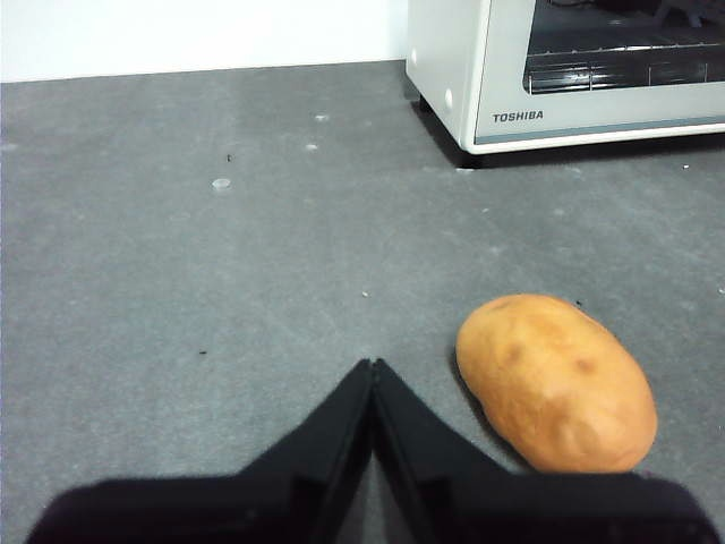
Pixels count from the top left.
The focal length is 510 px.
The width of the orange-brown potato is 6.4 cm.
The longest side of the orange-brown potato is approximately 9.0 cm.
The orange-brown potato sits 19.5 cm from the camera.
